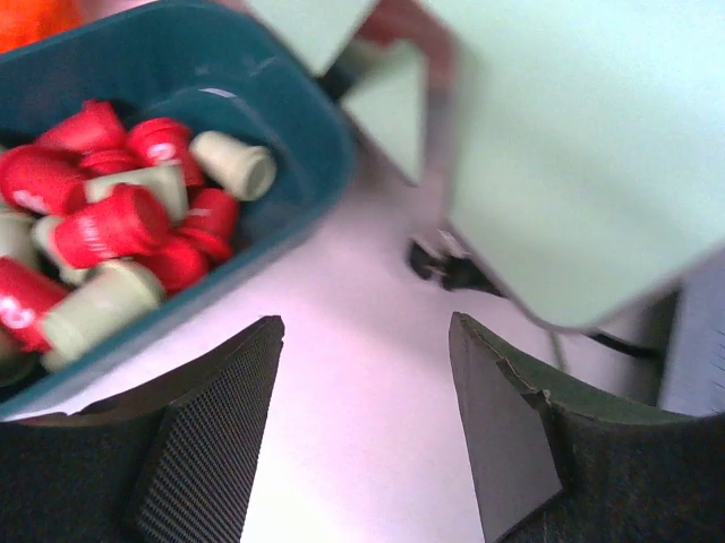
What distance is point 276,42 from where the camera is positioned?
0.912 feet

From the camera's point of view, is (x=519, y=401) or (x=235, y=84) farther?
(x=235, y=84)

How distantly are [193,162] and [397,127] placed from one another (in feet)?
0.405

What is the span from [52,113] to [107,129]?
3.4cm

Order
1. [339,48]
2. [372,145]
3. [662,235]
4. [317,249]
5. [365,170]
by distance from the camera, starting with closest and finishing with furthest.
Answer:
[662,235] → [339,48] → [372,145] → [317,249] → [365,170]

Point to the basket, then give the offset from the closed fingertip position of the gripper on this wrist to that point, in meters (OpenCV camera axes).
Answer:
(266,108), offset (-0.060, -0.129, 0.146)

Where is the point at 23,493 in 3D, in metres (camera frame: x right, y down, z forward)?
(-0.036, 0.023, 0.046)

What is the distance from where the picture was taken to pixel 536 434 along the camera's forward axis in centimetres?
7.2

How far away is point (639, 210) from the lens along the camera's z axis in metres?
0.201

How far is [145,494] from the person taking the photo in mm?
64

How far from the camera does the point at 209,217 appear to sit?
0.833 feet

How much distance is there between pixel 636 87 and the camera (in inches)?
7.41

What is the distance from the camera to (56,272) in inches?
9.36

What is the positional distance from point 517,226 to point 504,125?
52 mm

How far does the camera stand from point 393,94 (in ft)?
0.813

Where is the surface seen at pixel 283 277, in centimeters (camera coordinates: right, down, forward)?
(-5.1, 0.2, 27.9)

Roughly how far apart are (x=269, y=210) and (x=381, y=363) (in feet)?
0.397

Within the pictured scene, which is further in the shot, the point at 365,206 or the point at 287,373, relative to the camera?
the point at 365,206
